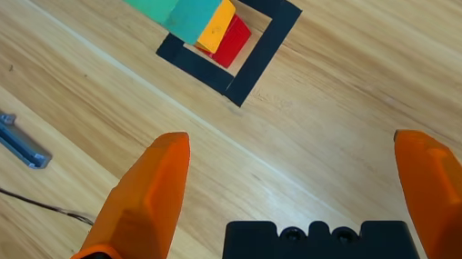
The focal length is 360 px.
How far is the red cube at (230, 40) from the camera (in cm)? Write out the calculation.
Physical span ≈ 4.2 cm
Endpoints: (212, 59), (246, 25)
Apparent span = √((246 - 212)² + (59 - 25)²) = 48 px
Distance from the camera = focal length · physical span / apparent span = 360 · 4.2 / 48 = 31.5 cm
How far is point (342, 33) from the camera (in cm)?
30.7
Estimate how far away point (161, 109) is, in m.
0.333
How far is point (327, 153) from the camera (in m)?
0.298
